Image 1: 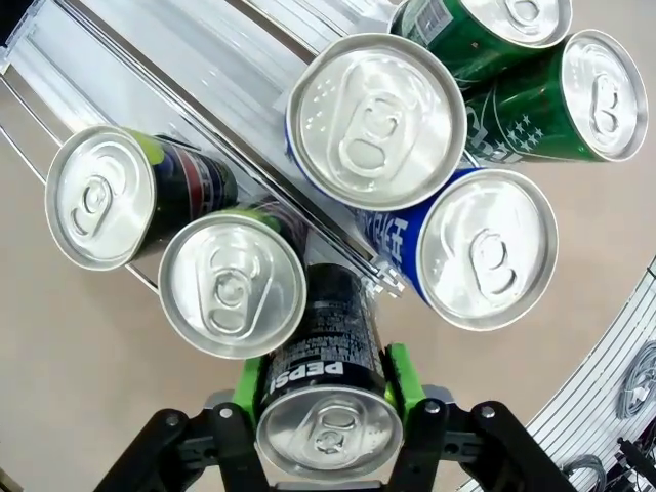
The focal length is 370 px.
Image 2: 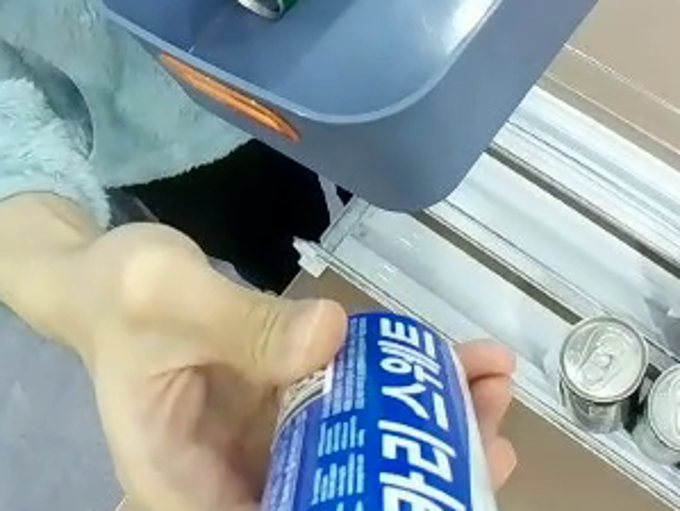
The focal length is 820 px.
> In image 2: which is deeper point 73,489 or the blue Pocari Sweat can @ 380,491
point 73,489
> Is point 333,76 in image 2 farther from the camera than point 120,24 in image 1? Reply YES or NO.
YES
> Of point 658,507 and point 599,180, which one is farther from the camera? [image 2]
point 599,180
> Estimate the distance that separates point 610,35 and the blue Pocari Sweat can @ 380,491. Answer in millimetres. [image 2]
610 mm
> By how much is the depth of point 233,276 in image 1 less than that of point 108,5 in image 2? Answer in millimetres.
271 mm
